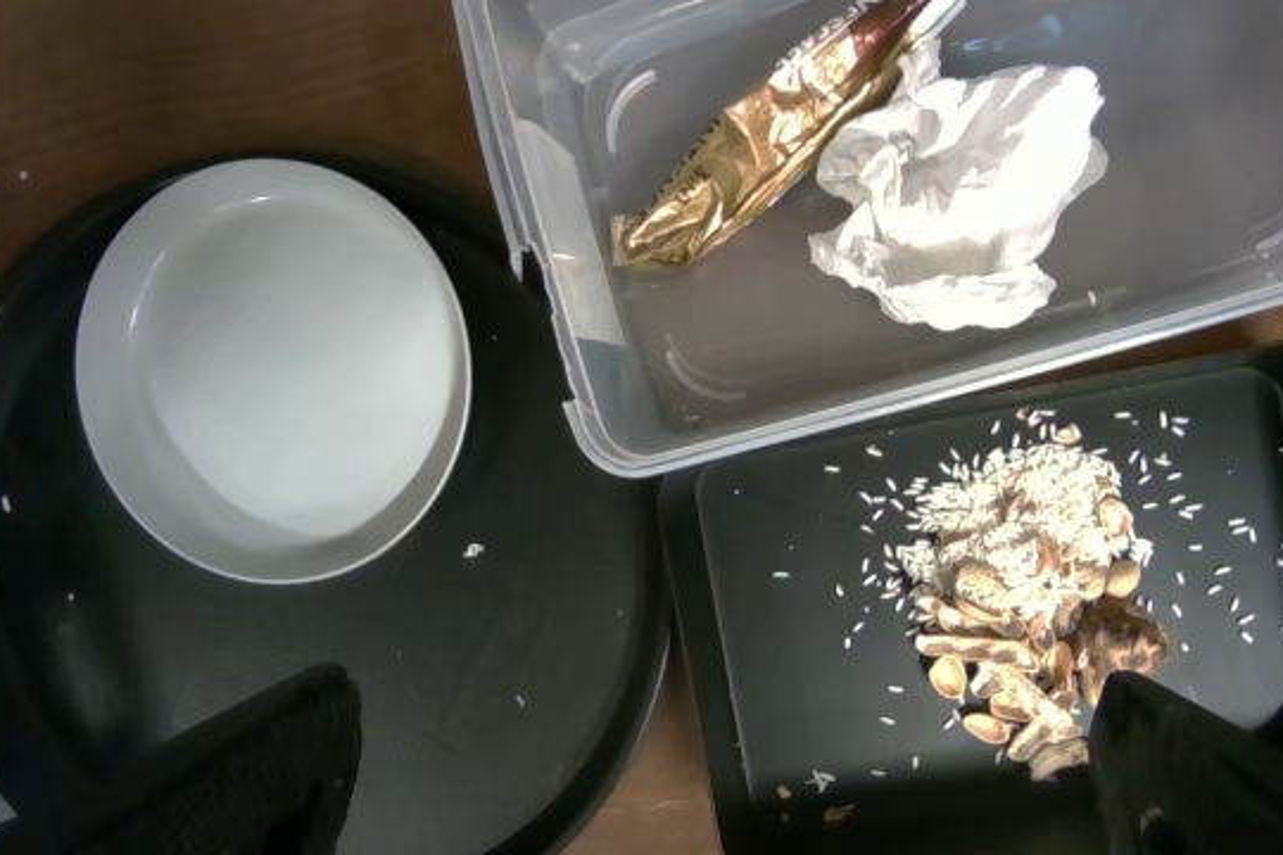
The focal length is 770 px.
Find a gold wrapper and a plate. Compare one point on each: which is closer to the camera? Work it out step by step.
Gold wrapper: pixel (835, 79), depth ~ 30.2 cm
Plate: pixel (276, 340), depth ~ 35.5 cm
Comparison: 30.2 < 35.5
Closer: gold wrapper
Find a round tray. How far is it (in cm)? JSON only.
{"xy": [497, 644], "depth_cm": 35.3}
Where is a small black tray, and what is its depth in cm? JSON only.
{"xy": [1279, 454], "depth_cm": 31.7}
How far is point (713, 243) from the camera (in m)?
0.320
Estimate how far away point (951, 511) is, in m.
0.329
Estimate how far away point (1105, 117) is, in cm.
31.9
